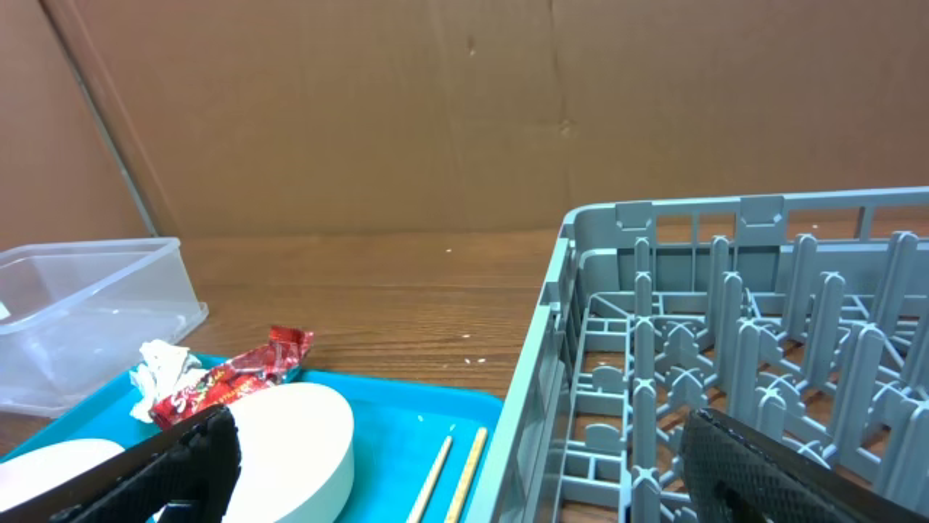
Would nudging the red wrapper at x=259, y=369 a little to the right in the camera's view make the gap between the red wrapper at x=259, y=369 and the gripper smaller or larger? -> Smaller
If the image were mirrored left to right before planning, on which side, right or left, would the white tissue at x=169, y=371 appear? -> Right
